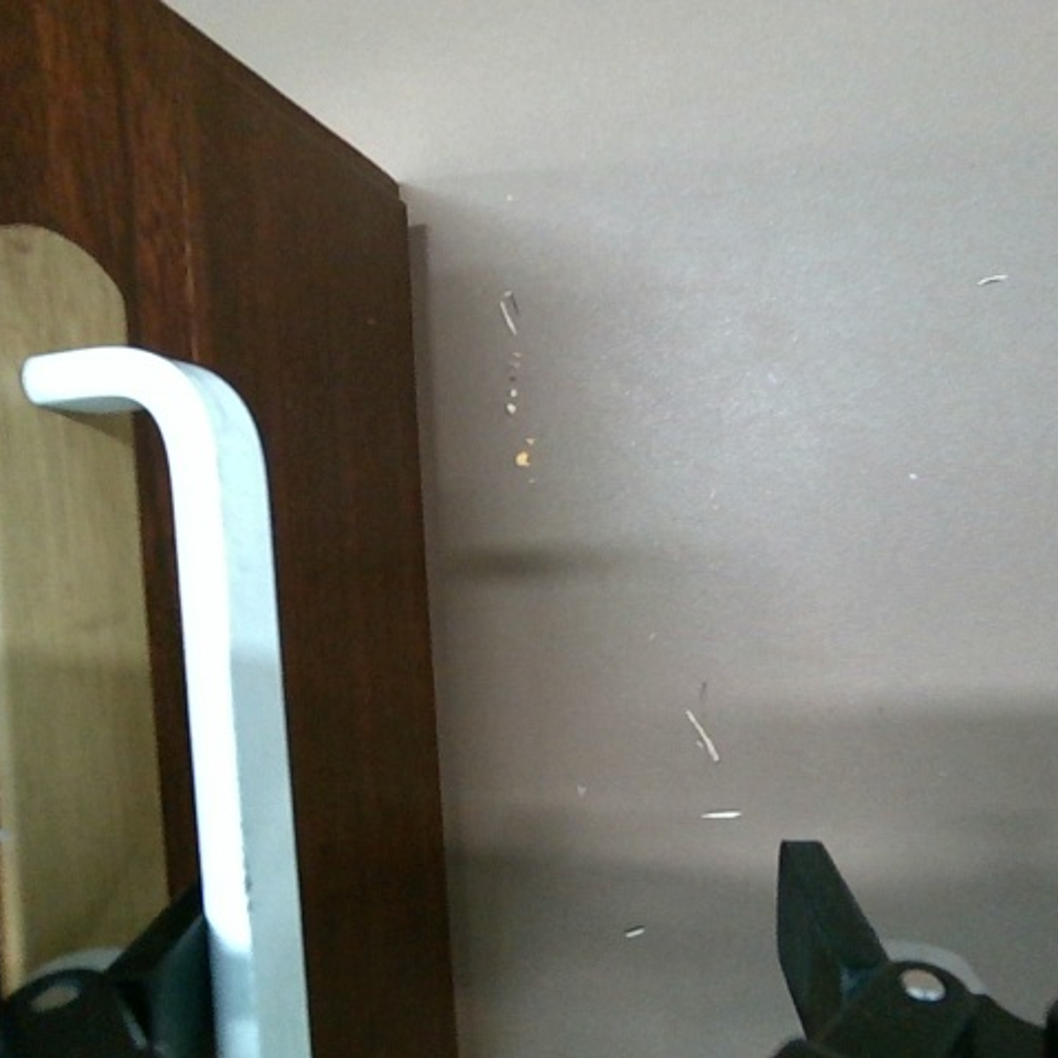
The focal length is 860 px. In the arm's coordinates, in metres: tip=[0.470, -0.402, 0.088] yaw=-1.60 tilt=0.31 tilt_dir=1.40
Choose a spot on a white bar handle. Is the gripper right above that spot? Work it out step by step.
White bar handle: at (236, 728)
Where the gripper would land: (647, 729)
Gap right in the image ≈ -0.024 m
Gap up in the image ≈ 0.037 m
Image right, in the arm's axes = (cos(yaw), sin(yaw)) = (cos(-1.60), sin(-1.60)) = (-0.029, -1.000)
Image up, in the arm's axes = (-sin(yaw), cos(yaw)) = (1.000, -0.029)
Move = gap right * image right + gap up * image up = -0.024 * (-0.029, -1.000) + 0.037 * (1.000, -0.029) = (0.038, 0.023) m
New position = tip + move = (0.470, -0.402) + (0.038, 0.023) = (0.508, -0.379) m
Length of the move = sqrt(0.038^2 + 0.023^2) = 0.044 m
Lined up (within 0.02 m)? 0.044 >= 0.02, so no
